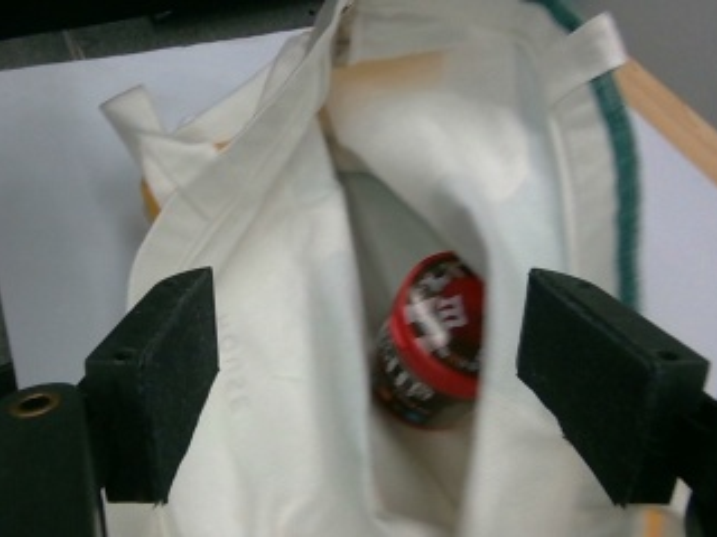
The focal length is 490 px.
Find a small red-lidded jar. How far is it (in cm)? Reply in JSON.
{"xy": [426, 365], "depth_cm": 19.5}
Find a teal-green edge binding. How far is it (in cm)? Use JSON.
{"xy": [603, 86], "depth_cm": 20.9}
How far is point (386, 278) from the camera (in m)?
0.294
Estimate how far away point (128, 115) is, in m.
0.259
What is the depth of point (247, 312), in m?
0.245
